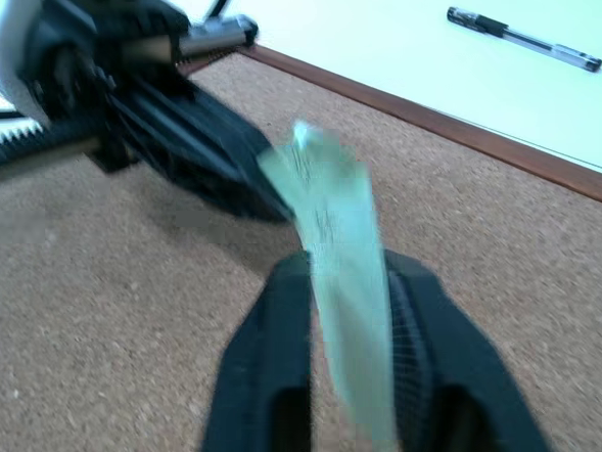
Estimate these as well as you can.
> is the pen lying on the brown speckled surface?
No, it's on the white surface.
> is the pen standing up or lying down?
The pen is lying down flat.
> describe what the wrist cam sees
A blurry pale green strip sits at the dark gripper fingers over a speckled brown surface, with another black robot gripper at upper left and a pen on a white area at upper right.
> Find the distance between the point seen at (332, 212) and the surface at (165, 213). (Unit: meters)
0.129 metres
